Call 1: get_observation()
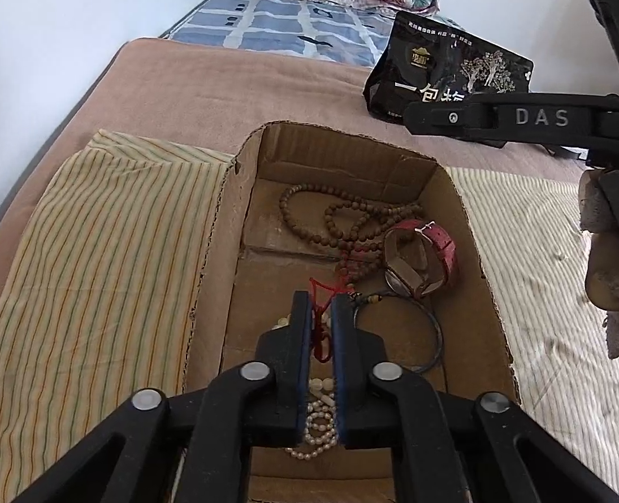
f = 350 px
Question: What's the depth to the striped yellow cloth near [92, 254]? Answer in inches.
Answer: 8.9 in

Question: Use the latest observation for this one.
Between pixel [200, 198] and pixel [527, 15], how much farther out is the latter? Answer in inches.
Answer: 37.7 in

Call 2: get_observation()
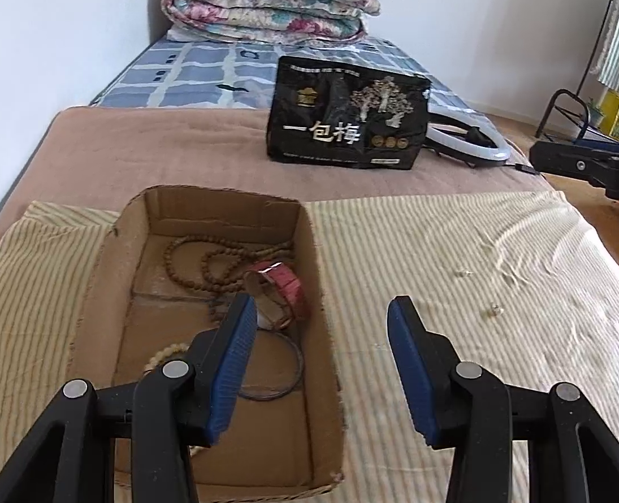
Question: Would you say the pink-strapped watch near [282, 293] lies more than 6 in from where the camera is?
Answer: Yes

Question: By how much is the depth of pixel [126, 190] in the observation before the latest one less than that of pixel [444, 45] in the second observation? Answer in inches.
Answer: 49.5 in

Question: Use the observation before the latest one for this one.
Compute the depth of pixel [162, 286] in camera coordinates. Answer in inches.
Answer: 9.0 in

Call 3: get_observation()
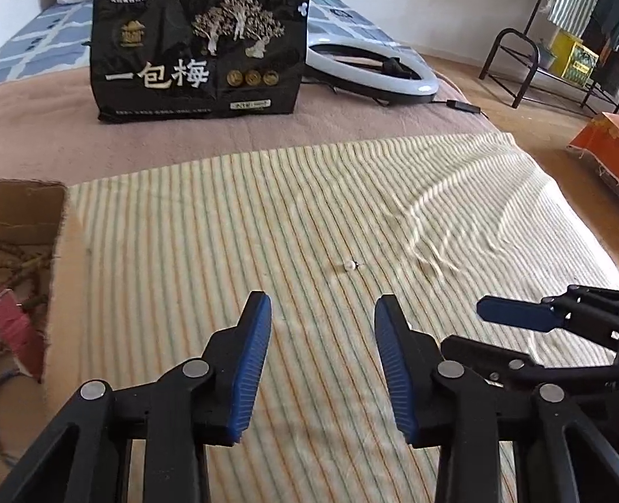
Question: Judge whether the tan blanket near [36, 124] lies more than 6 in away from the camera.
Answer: Yes

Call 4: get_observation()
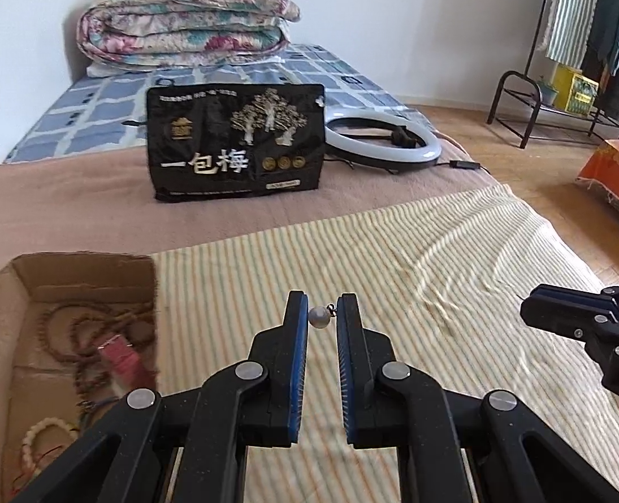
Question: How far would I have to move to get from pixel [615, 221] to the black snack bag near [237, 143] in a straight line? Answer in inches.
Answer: 67.7 in

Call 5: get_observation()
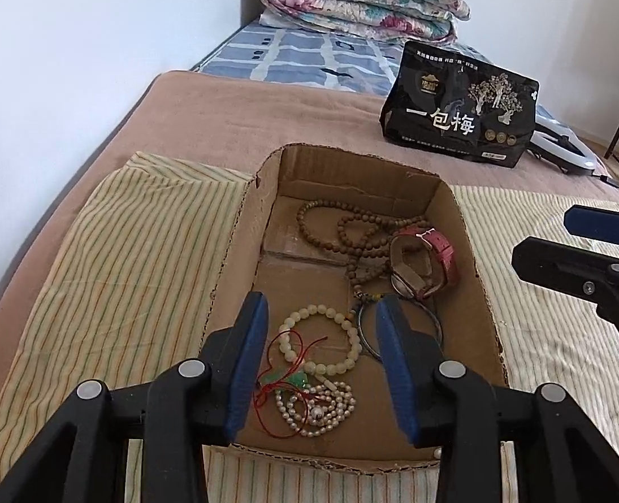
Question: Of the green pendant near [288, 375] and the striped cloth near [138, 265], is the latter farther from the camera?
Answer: Yes

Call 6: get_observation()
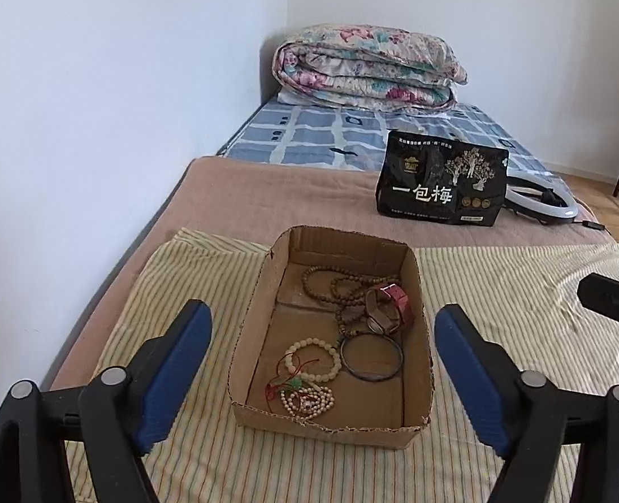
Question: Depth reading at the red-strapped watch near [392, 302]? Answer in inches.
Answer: 14.3 in

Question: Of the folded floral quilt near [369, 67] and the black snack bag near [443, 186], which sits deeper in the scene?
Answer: The folded floral quilt

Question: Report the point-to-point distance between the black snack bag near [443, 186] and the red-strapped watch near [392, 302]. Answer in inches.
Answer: 12.1 in

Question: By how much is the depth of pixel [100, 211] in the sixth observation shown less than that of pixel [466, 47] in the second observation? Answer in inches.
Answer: 44.2 in

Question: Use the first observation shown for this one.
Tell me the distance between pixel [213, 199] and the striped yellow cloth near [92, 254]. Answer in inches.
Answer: 4.4 in

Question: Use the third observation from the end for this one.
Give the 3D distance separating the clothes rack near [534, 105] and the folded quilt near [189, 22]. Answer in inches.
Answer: 67.6 in

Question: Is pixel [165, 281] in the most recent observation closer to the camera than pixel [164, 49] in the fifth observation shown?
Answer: Yes

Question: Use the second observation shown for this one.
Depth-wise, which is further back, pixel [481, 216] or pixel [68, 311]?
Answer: Pixel [481, 216]

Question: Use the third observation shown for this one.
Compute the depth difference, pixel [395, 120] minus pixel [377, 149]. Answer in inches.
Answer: 2.4 in

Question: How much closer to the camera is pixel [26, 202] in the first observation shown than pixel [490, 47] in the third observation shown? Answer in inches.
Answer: 58.6 in

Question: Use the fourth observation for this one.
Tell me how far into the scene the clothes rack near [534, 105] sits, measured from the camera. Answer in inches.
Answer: 57.9 in

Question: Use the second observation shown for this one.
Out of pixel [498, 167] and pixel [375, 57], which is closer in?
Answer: Pixel [498, 167]

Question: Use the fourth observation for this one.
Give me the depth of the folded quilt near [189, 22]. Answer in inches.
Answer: 34.5 in

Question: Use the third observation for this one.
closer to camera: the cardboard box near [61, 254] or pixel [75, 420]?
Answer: Pixel [75, 420]

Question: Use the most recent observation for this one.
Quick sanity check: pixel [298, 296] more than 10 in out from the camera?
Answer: Yes

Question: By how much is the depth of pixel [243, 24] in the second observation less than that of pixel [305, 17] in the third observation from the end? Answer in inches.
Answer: 16.5 in

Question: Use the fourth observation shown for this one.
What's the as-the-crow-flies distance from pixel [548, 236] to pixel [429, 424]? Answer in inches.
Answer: 21.3 in

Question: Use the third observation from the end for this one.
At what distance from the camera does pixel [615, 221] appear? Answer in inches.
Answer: 46.2 in

